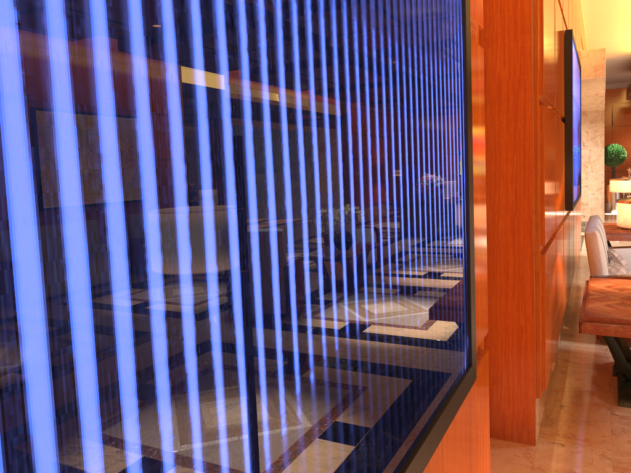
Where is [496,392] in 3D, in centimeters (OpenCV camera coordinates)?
(101, 99, 304)

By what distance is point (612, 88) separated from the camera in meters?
19.4

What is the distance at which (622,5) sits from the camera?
9451 mm

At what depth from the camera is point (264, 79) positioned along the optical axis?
40 centimetres

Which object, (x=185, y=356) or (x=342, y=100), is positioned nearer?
(x=185, y=356)

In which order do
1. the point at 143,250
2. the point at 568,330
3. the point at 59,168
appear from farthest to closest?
the point at 568,330
the point at 143,250
the point at 59,168

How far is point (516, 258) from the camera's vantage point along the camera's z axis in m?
2.93

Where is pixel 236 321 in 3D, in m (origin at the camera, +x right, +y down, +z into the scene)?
(-0.05, 0.07, 0.37)

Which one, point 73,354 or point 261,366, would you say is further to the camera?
point 261,366

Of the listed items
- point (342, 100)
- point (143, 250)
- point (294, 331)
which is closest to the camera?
point (143, 250)

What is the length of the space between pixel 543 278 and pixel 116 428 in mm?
2991

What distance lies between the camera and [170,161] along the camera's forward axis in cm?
32

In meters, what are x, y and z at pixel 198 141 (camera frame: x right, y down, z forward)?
(-0.07, -0.04, 0.34)

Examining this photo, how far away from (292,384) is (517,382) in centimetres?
289

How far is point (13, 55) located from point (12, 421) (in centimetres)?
16

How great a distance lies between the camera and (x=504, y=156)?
2.91 m

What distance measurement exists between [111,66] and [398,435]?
561 millimetres

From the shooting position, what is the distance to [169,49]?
314 mm

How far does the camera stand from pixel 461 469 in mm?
1194

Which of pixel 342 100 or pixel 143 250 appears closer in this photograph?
pixel 143 250

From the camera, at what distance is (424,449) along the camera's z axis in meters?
0.74

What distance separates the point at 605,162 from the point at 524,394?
14.6 metres

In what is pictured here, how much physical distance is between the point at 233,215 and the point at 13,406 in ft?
0.58
